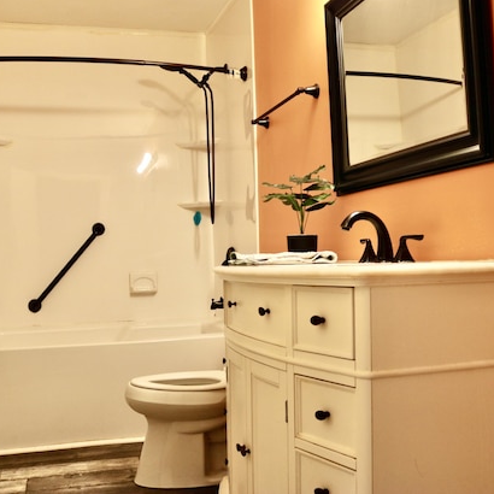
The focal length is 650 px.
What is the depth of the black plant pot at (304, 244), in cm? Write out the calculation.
Edges: (286, 243), (317, 243)
Actual size ≈ 10.6 cm
Size in pixels = 317 - 286 = 31 px
Distance = focal length × actual size / size in pixels = 650 × 10.6 / 31 = 222.3 cm
